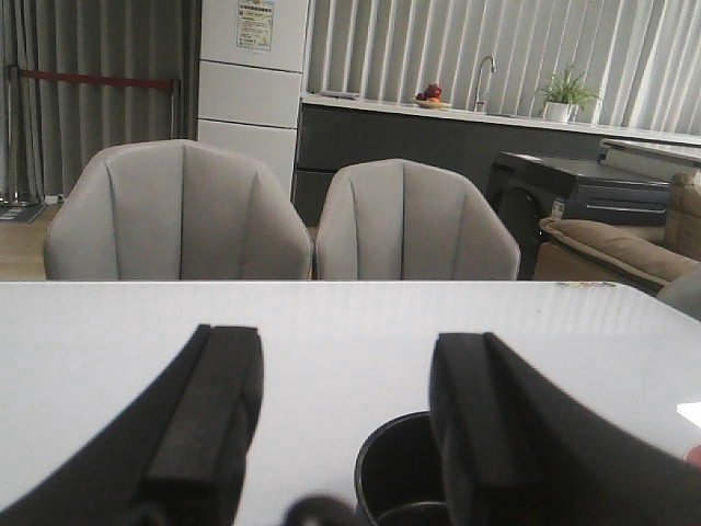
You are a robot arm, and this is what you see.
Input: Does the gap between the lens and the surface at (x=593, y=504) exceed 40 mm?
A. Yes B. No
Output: A. Yes
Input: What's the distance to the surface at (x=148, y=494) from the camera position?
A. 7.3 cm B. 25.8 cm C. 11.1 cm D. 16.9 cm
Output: A. 7.3 cm
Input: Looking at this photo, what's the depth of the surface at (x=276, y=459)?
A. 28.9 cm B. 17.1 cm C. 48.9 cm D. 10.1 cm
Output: C. 48.9 cm
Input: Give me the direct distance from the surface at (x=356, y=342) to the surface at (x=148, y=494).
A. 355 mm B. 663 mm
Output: B. 663 mm
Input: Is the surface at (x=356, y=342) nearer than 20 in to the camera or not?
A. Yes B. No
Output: B. No
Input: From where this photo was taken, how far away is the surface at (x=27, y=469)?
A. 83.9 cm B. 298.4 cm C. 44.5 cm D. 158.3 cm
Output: C. 44.5 cm
